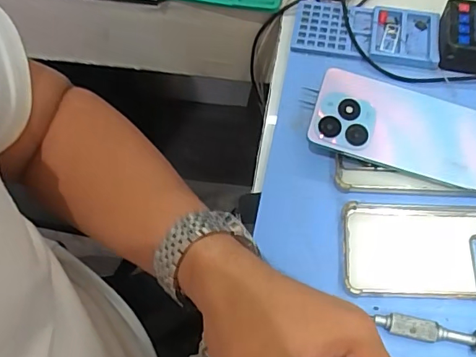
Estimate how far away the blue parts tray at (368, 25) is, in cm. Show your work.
Edge pixels: (295, 26), (438, 41)
Physical span ≈ 14.8 cm
Apparent span = √((438 − 295)² + (41 − 26)²) = 144 px
Focal length ≈ 460 px
Distance from the camera = focal length × physical span ÷ apparent span = 460 × 14.8 ÷ 144 = 47.3 cm
